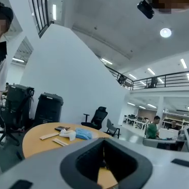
Depth-wise, how much farther is the point at (129, 109) than the point at (77, 113)? Roughly is fine. Use a full sentence. -> Along the depth axis, the point at (129, 109) lies beyond the point at (77, 113) by 14 feet.
Is the point at (136, 112) out past 10 feet from the camera? (Y/N) -> Y.
Say whether the point at (93, 78) is located less than 18 feet from the camera that shot this. (Y/N) -> Y.
Depth of the point at (76, 36) from the viewer? Roughly is fine. Use a full sentence. -> The point at (76, 36) has a depth from the camera of 8 feet.
